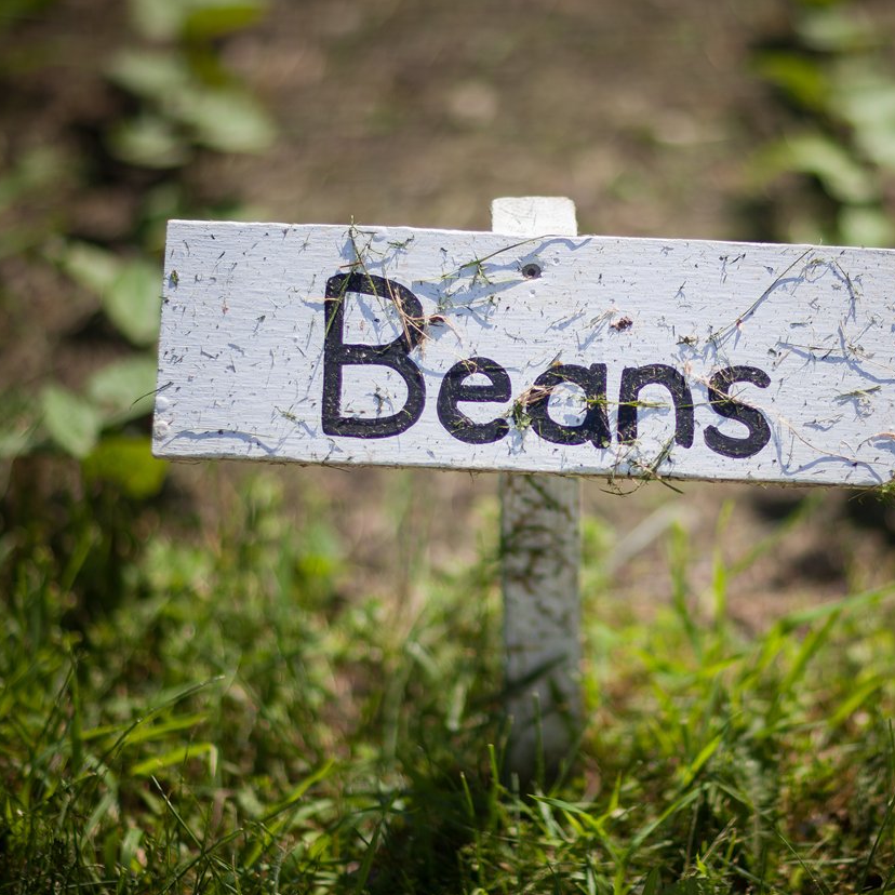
A grasp on the wooden stake at pixel <542, 574> requires a jaw opening of about 1.3 inches.
In this photo, of the wooden stake at pixel <542, 574> and the wooden sign at pixel <550, 357>, the one closer to the camera is the wooden sign.
distance from the wooden sign at pixel <550, 357> to the wooden stake at pixel <542, 574> is roughly 4.4 inches
